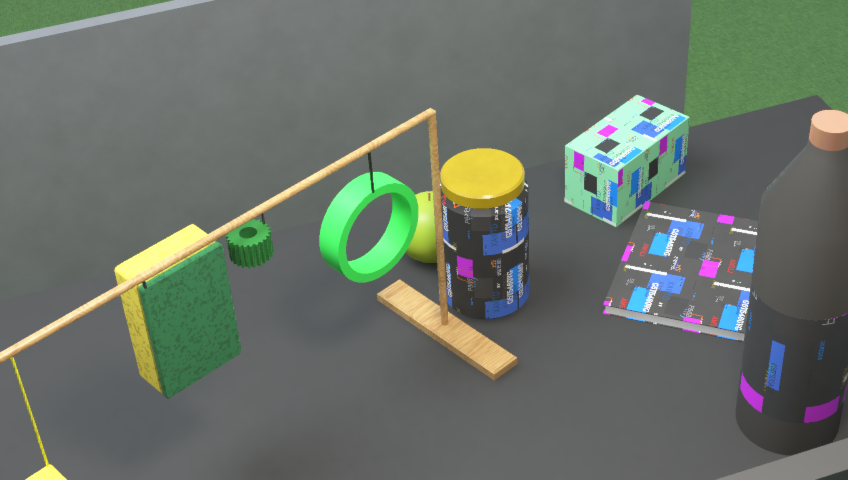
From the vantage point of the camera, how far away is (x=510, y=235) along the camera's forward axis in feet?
4.182

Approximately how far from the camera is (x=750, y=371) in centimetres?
116.1

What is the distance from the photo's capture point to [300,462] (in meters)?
1.209

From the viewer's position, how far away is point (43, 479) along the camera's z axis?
3.376 ft

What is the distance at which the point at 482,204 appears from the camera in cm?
124.8

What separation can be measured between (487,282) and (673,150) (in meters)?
0.287

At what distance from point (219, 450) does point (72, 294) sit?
0.911 ft

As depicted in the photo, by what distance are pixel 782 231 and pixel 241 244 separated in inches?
16.09

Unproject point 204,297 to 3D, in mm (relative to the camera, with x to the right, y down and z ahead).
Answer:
(-169, 44, 1076)

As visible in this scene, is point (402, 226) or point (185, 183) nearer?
point (402, 226)

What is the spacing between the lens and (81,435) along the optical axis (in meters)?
1.248

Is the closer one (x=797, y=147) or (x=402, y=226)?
(x=402, y=226)

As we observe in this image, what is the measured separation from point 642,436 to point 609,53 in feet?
2.600

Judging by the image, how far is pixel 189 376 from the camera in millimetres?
1103

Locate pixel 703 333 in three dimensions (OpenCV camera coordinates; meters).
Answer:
(0.260, 0.087, 1.304)

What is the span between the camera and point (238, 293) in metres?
1.387

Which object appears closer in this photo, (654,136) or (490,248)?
(490,248)
